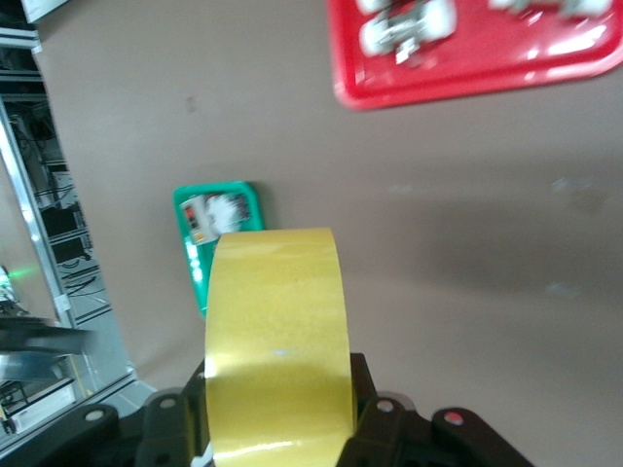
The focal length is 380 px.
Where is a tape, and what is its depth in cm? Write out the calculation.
Location: (277, 359)
Endpoints: (206, 352), (347, 346)
Span in the image = √((347 − 206)² + (352 − 346)²) = 141 px
Physical span ≈ 5.0 cm
Distance = focal length × physical span ÷ span in the image = 380 × 5.0 ÷ 141 = 13.5 cm
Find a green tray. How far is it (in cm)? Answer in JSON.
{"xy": [200, 255], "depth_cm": 87.2}
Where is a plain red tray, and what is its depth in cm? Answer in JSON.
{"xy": [498, 51], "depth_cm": 42.6}
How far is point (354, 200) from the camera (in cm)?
60.8
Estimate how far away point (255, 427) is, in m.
0.130
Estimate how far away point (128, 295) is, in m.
1.242
